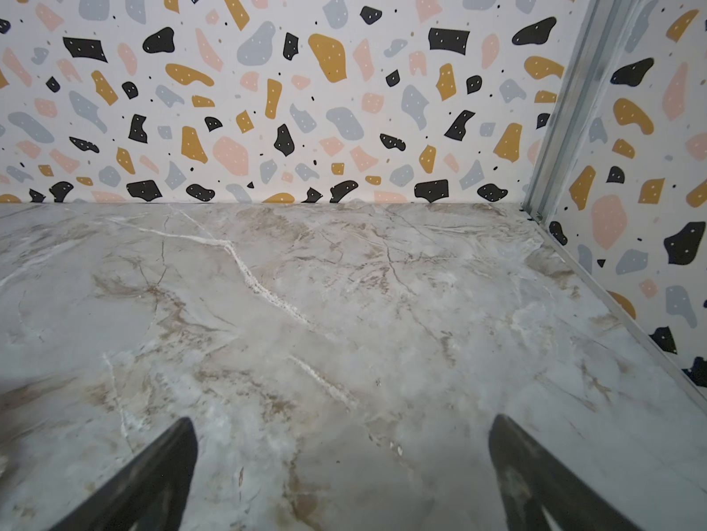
Q: From the camera's point of view, is point (193,501) more than 8 cm away? Yes or no?
A: Yes
Q: Out of point (503,82) and point (486,190), which is closer in?
A: point (503,82)
Q: Please report the distance between the lens and point (12,369). Measure in cm. Just the number.
A: 23
Q: what is distance between point (12,369) and point (193,501)
Measure in cm. Just the number.
A: 20
Q: How far apart are point (486,190) and point (350,212) in real space, point to point in cm? Just the number.
A: 24
Q: How far from the camera would you say point (615,54) is in cm? Just the number.
A: 37
Q: From this vantage point, how far off is point (105,71) in cm? Just the number.
A: 42
